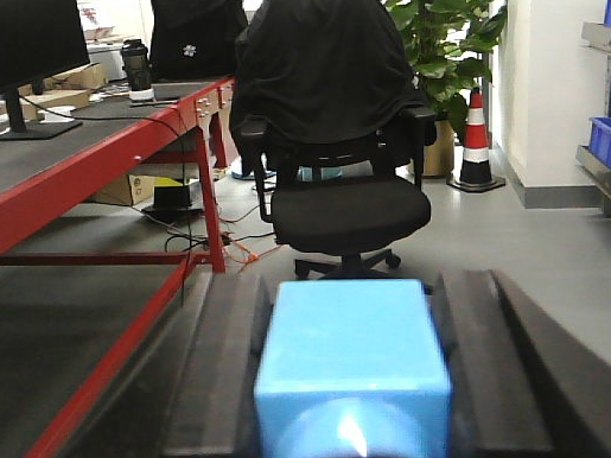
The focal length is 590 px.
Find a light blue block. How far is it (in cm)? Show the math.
Pixel: (354, 382)
Edges: (259, 369), (445, 369)
Size in pixels = 445 - 259 = 186 px
Actual size: about 2.6 cm
Distance = focal length * actual size / size in pixels = 590 * 2.6 / 186 = 8.2 cm
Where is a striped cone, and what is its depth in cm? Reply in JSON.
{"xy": [475, 179], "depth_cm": 299.5}
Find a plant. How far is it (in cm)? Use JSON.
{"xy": [446, 25], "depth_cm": 292.8}
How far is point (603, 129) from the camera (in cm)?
226.8
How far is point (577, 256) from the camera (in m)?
2.263
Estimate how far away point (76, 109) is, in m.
1.978
